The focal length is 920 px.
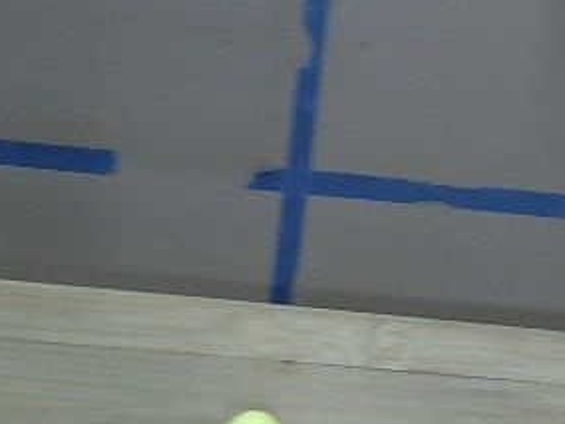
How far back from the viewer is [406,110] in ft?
1.199

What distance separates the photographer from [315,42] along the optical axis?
361 millimetres

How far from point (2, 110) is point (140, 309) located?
9.5cm

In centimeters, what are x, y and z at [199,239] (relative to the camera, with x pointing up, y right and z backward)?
(-1.1, -3.3, -36.4)

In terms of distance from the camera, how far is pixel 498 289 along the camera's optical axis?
37.2 cm

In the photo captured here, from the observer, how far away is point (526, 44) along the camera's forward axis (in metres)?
0.367

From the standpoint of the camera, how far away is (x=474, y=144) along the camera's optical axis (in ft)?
1.208

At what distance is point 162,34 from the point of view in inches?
14.09

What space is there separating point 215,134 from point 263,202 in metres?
0.033

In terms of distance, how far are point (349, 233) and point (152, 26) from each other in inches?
4.45

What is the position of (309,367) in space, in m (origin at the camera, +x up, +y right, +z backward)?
(-0.058, 0.010, -0.352)

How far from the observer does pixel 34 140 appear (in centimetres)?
35.8

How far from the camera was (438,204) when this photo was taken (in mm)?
368

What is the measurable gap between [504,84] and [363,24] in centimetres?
6.1

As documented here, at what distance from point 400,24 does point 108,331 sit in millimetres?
165

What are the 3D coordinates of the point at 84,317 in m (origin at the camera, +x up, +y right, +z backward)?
(-0.040, -0.075, -0.347)

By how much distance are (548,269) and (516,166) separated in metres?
0.043

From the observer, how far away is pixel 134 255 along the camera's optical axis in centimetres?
36.4
